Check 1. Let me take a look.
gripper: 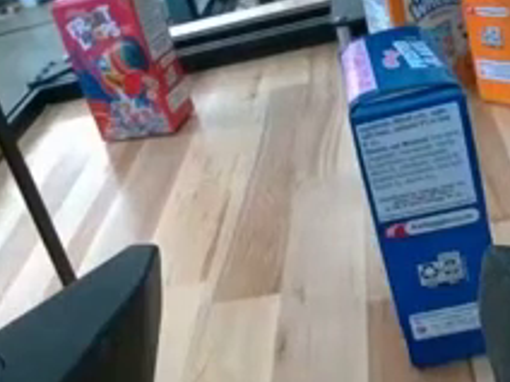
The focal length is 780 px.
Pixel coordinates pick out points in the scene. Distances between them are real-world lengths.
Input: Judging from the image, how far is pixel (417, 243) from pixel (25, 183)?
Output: About 156 mm
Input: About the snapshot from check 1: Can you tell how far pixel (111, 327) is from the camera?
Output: About 82 mm
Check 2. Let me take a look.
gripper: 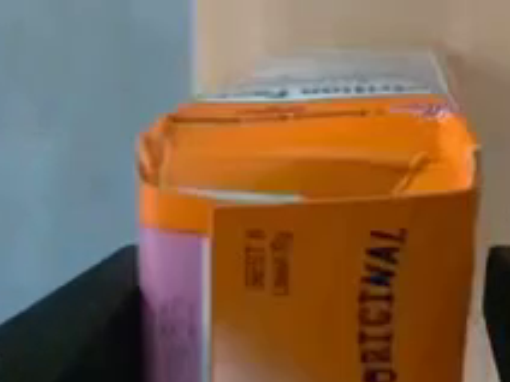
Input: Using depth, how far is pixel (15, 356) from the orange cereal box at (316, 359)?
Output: About 30 mm
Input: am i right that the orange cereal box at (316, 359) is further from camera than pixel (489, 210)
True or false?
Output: False
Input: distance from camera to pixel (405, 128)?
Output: About 83 mm
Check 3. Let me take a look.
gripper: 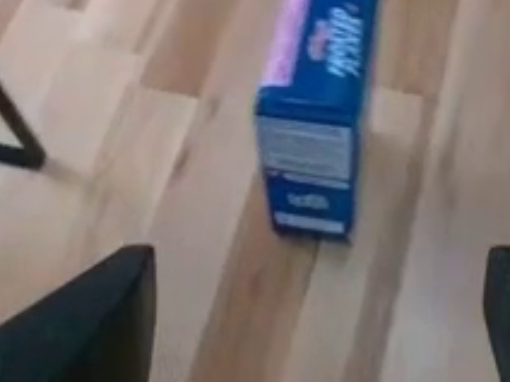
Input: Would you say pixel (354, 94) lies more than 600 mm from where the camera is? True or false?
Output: False
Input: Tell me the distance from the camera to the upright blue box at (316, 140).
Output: About 309 mm
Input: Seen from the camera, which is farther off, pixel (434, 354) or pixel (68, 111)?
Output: Pixel (68, 111)
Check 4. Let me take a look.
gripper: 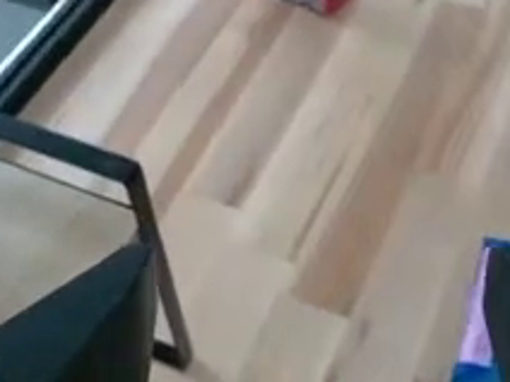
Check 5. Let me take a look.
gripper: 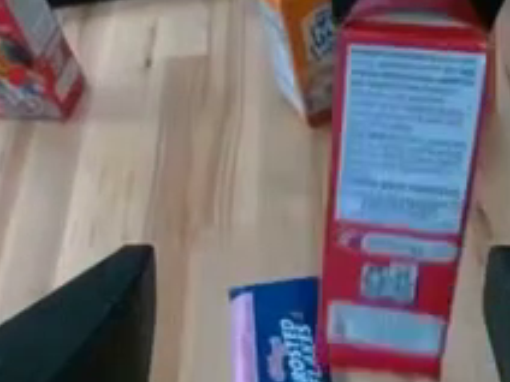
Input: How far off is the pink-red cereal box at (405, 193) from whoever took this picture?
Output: About 226 mm
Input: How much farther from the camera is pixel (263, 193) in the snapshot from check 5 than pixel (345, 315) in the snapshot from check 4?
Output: 70 mm
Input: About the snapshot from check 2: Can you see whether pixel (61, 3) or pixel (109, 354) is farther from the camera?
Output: Pixel (61, 3)
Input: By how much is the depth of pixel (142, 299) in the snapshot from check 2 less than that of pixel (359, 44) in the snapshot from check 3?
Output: 212 mm
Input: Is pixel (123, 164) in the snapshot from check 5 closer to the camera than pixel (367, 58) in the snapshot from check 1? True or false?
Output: False
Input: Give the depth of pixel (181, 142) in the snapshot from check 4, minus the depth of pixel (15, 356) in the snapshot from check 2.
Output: 464 mm
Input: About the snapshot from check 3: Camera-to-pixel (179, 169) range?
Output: About 429 mm
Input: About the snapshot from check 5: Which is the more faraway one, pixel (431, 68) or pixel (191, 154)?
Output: Pixel (191, 154)
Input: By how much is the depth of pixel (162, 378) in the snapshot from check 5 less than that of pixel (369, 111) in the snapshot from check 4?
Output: 87 mm
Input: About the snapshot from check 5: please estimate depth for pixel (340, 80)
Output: About 212 mm
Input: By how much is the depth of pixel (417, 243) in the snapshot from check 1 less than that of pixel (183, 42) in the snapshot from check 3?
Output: 167 mm
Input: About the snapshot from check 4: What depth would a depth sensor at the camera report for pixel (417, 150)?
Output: About 522 mm
